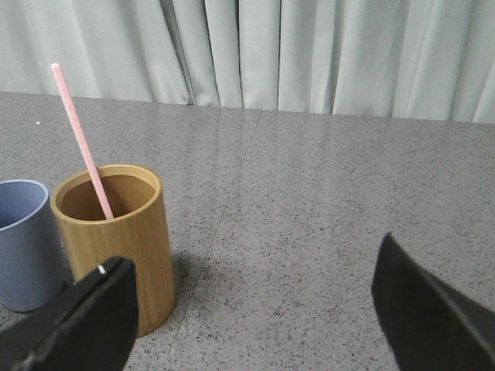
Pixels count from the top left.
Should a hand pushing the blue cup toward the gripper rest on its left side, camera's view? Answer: yes
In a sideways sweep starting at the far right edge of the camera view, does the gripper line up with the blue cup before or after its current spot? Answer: after
